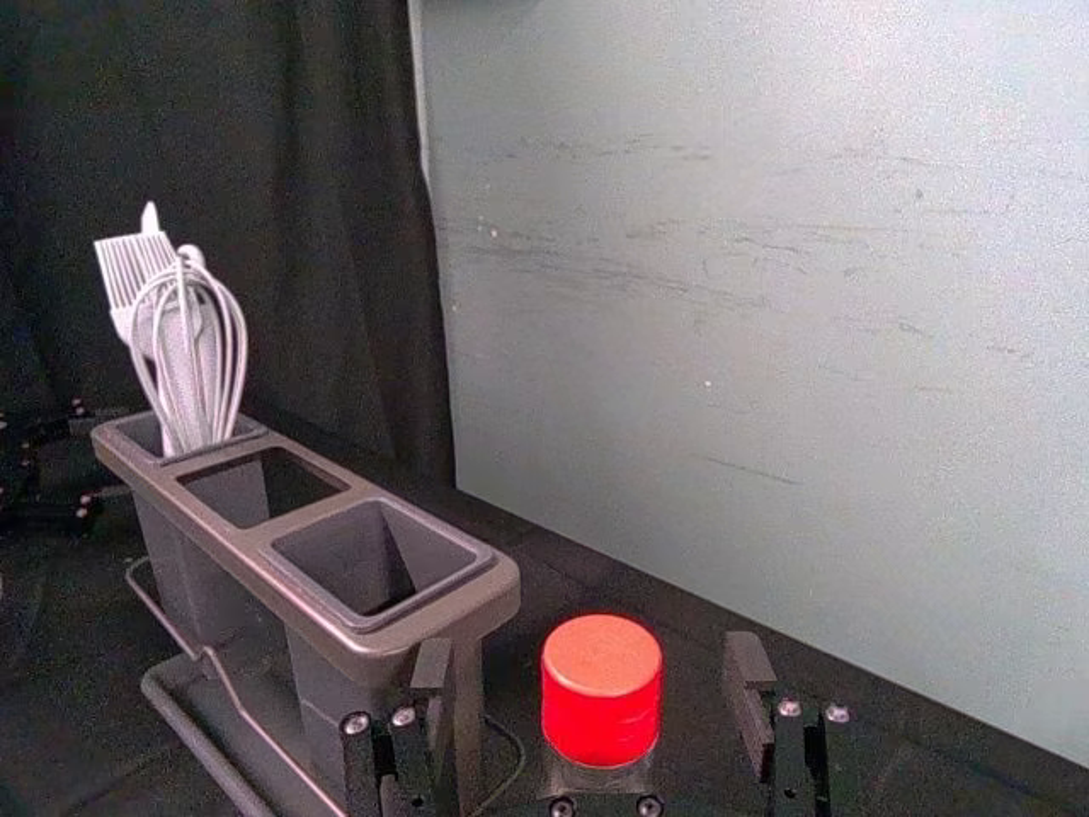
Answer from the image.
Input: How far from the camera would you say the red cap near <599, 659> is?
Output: Maybe 162 mm.
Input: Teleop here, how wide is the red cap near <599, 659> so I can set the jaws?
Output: I'd say 28 mm.
